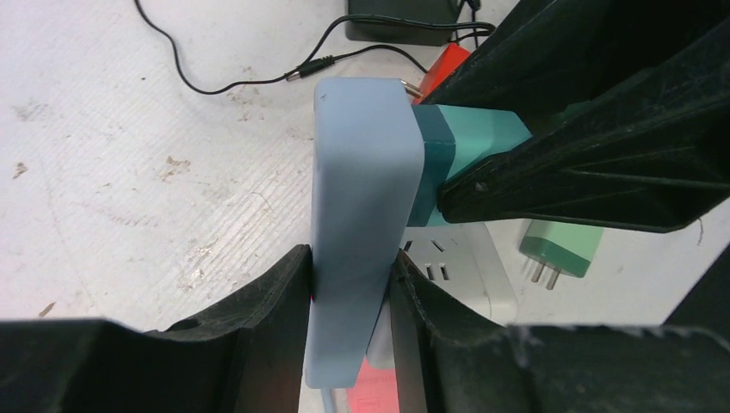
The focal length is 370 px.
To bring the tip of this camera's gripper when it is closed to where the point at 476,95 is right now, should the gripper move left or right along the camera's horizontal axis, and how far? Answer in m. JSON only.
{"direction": "right", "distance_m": 0.045}

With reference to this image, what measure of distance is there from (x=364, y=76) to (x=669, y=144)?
196mm

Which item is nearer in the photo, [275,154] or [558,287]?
[275,154]

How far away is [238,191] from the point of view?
0.254 meters

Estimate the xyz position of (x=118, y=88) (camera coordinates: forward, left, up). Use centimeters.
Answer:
(24.4, 16.2, 8.1)

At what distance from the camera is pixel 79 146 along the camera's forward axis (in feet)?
0.793

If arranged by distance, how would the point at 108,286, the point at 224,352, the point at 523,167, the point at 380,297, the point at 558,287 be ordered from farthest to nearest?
the point at 558,287 > the point at 108,286 > the point at 380,297 > the point at 523,167 > the point at 224,352

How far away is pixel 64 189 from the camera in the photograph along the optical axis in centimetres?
24.1

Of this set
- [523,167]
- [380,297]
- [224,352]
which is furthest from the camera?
[380,297]

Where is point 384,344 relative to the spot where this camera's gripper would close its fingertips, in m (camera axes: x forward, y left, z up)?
(0.004, -0.014, -0.038)

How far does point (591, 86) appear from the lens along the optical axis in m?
0.141

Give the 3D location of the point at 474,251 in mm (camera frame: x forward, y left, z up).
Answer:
(158, -48, -17)

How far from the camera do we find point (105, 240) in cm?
24.5

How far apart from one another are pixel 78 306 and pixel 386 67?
26.4cm

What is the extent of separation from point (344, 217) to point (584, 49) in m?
0.100

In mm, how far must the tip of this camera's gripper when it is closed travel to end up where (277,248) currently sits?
121

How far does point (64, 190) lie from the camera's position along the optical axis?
241mm

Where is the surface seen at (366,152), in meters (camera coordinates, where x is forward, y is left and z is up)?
(0.095, -0.001, 0.015)

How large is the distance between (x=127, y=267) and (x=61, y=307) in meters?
0.049

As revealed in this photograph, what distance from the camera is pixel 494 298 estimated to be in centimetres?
14.6

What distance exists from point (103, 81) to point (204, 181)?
0.092 m

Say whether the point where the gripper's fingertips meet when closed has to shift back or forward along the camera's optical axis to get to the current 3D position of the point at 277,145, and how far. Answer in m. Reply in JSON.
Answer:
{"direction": "forward", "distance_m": 0.107}

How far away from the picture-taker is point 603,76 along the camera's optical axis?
0.451 ft

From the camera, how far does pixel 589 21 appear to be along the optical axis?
11.7 centimetres

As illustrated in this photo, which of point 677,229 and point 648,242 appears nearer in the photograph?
point 677,229

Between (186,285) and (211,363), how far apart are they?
22.1 cm

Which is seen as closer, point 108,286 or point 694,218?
point 694,218
